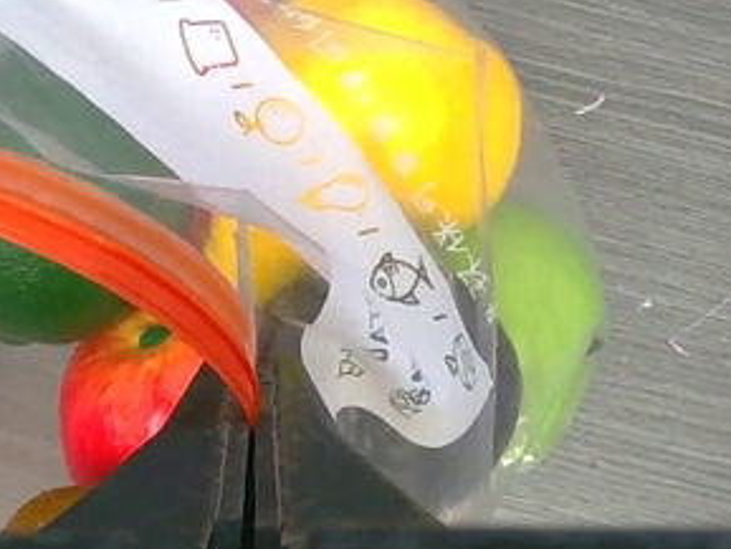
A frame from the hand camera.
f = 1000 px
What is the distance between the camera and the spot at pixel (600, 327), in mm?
346 mm

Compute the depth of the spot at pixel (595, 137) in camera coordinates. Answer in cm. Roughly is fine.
36 cm

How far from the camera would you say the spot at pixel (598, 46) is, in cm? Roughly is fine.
36 cm

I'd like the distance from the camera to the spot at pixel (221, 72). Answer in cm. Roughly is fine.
17 cm

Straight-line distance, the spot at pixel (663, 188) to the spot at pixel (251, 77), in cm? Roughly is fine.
23 cm

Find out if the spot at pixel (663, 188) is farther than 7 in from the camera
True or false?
True

